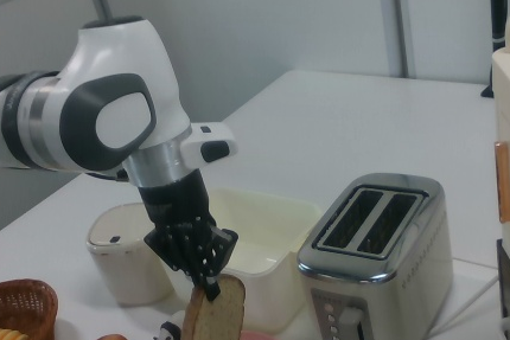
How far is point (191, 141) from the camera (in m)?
0.79
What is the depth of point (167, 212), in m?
0.82
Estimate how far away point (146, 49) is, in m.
0.74
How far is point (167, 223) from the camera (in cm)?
82.4
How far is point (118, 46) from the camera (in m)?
0.72
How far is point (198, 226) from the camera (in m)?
0.84
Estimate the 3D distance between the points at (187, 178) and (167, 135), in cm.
6.7
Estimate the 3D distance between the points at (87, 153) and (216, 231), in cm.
21.0
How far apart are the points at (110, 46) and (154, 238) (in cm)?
27.0
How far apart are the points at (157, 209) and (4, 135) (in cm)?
18.4
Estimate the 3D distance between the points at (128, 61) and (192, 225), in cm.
21.4
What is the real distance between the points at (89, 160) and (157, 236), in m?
0.22
